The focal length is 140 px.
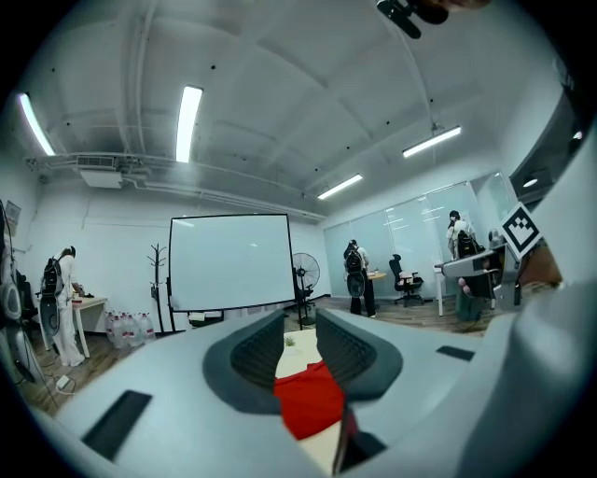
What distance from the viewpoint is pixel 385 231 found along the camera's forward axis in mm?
3319

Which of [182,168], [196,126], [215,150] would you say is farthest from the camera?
[215,150]

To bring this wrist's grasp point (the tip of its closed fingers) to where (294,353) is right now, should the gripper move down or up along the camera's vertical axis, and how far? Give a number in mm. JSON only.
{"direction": "down", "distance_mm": 475}

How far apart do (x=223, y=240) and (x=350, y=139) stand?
332.0cm

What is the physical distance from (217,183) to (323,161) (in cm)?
272.7

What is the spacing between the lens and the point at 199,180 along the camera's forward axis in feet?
8.775

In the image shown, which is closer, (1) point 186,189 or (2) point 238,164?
(1) point 186,189

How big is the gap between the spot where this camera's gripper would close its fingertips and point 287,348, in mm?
631

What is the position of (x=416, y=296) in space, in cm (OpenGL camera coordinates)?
(264.0, -124.3, -247.7)

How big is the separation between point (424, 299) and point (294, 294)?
10.320 ft

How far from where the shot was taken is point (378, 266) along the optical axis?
3.427 meters

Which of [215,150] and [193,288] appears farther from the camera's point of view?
[215,150]

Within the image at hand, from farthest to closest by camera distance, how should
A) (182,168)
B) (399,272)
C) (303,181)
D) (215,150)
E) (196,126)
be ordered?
(303,181) → (399,272) → (215,150) → (182,168) → (196,126)

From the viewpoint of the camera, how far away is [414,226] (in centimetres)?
277.0

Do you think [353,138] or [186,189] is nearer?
[186,189]

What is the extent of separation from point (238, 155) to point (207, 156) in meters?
0.708

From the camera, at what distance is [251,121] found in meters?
2.073

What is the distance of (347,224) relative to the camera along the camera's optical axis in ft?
13.872

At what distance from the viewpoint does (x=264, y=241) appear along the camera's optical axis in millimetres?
1340

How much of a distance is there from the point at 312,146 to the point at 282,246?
2.714 metres

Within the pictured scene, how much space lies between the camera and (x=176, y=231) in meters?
1.090

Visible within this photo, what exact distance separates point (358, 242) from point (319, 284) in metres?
1.845

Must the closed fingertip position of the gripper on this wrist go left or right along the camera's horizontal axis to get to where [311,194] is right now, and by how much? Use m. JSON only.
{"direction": "right", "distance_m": 0.319}

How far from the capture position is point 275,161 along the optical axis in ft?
10.622

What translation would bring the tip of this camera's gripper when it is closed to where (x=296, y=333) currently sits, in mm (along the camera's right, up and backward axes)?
(-22, -527, -675)

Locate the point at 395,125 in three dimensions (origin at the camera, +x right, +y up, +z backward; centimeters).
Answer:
(199.7, 239.2, -207.0)

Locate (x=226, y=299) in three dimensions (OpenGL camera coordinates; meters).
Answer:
(-0.650, -0.525, -1.131)
